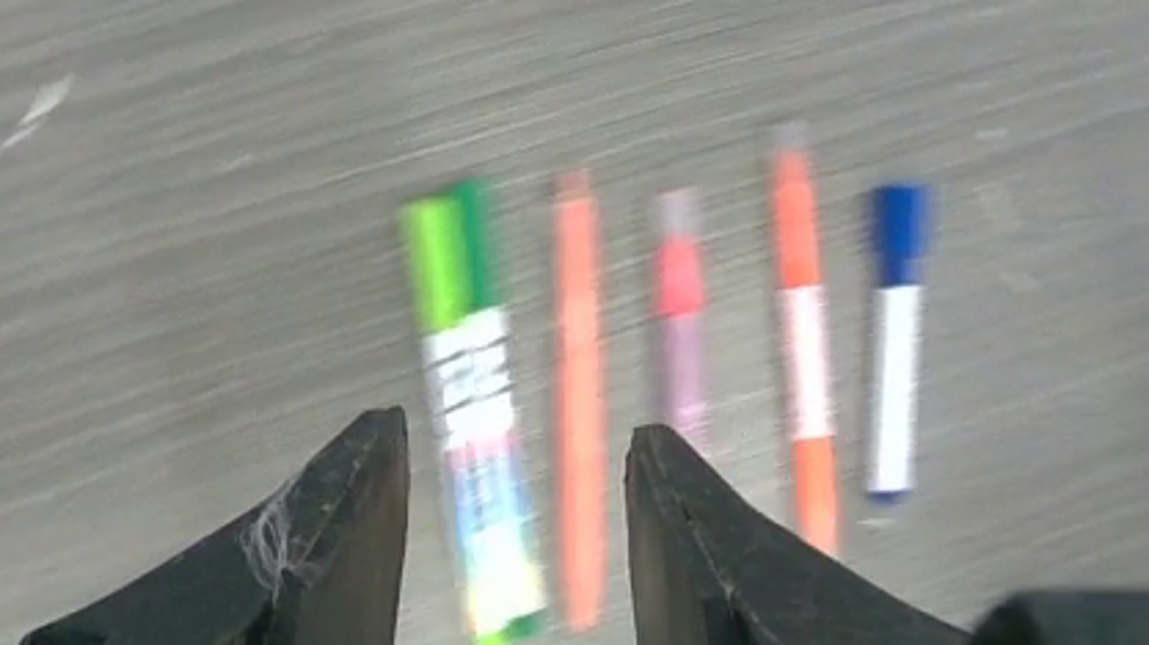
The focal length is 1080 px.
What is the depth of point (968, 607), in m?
0.356
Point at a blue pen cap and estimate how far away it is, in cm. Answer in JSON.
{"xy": [902, 205], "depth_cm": 35.4}
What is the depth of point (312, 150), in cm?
33.5
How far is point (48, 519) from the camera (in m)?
0.319
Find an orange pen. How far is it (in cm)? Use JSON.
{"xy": [580, 241], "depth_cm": 33.8}
